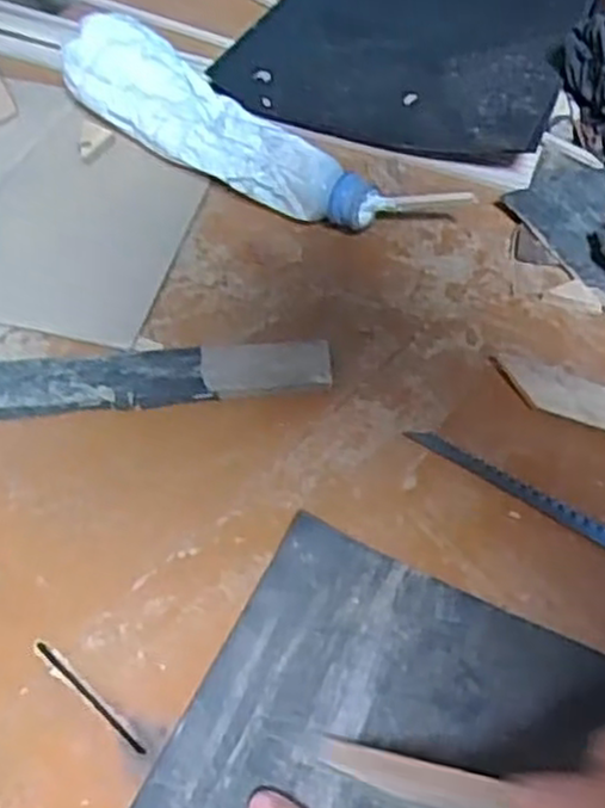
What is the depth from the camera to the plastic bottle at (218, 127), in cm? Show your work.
Opposite edges: (72, 38), (360, 230)
True span across the line of sight: about 21.7 cm
Span in the image = sqrt((360 - 72)^2 + (230 - 38)^2) = 346 px
Focal length: about 900 px
Distance = focal length * true span / span in the image = 900 * 21.7 / 346 = 56.4 cm
